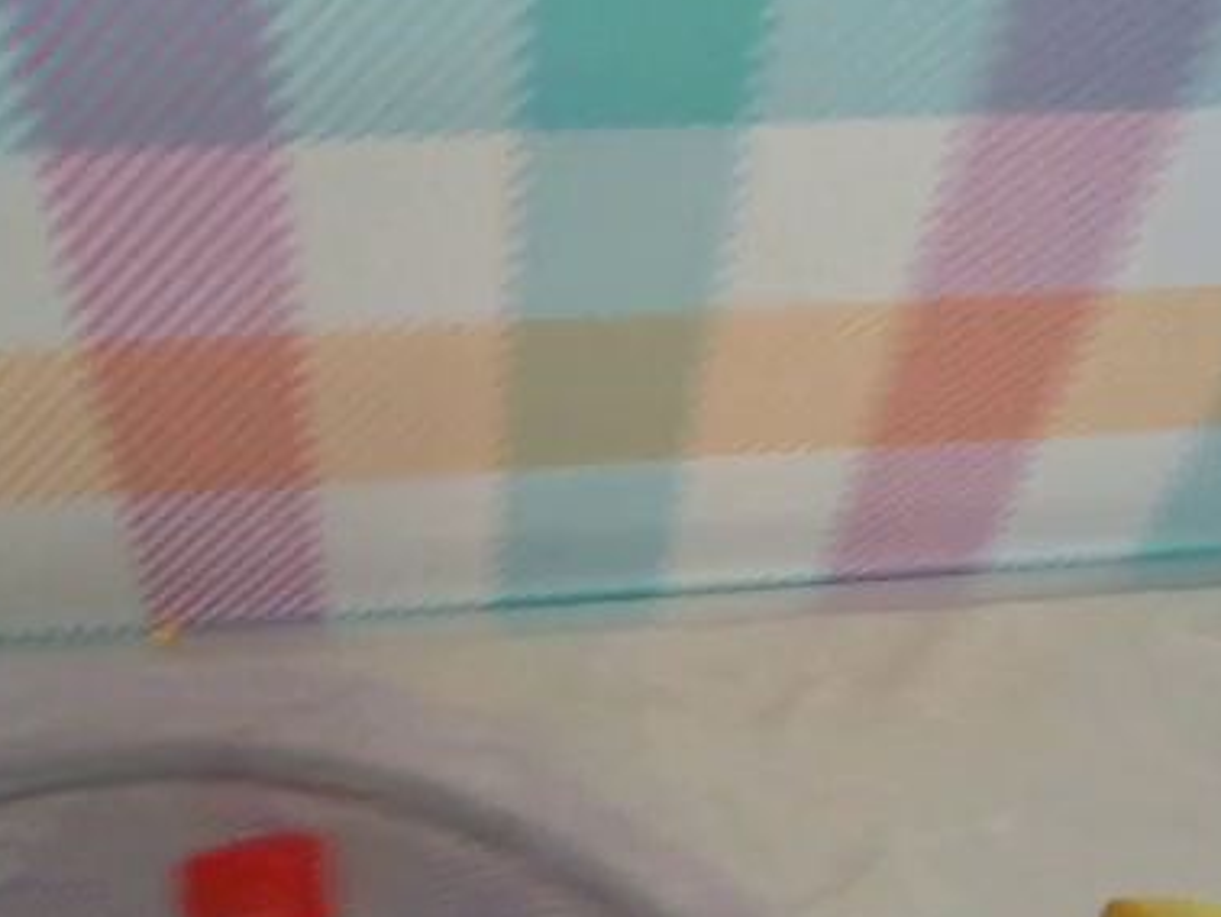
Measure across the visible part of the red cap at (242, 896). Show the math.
Physical span ≈ 2.8 cm
Edges: (182, 907), (328, 881)
Span in pixels = √((328 - 182)² + (907 - 881)²) = 148 px
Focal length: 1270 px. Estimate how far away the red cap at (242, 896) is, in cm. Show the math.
Distance from the camera = focal length · physical span / span in pixels = 1270 · 2.8 / 148 = 24.0 cm
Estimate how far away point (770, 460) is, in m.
0.60
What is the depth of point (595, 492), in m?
0.61
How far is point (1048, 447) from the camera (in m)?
0.62
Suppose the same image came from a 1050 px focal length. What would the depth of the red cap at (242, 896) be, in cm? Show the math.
Distance from the camera = focal length · physical span / span in pixels = 1050 · 2.8 / 148 = 19.9 cm
